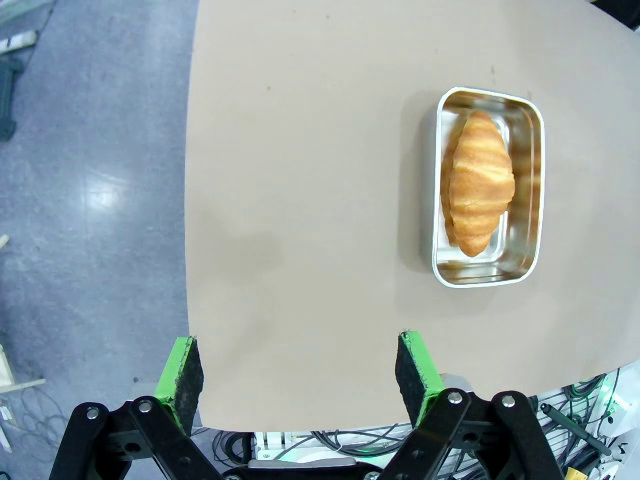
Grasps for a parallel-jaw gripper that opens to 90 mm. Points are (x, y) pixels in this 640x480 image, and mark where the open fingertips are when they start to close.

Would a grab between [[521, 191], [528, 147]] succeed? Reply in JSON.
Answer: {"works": false, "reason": "too_narrow"}

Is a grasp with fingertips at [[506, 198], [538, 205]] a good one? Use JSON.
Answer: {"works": true}

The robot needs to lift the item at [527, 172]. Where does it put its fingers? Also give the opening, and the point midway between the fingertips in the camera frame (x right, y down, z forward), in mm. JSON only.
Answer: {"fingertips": [[463, 83], [466, 110]], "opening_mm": 29, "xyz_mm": [149, -152, 332]}

